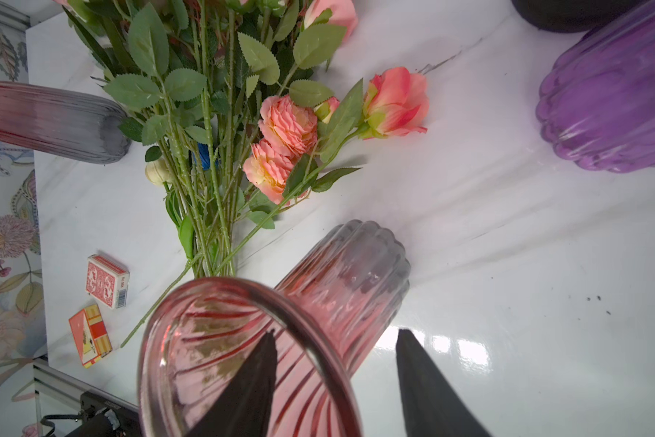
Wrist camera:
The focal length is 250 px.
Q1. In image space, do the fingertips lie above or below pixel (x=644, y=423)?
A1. above

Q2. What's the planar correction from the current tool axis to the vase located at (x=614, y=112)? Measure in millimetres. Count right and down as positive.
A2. [+181, -70]

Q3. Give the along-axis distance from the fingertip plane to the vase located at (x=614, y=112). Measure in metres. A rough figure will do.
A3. 0.11

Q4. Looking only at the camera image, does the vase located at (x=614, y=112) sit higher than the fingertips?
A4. yes

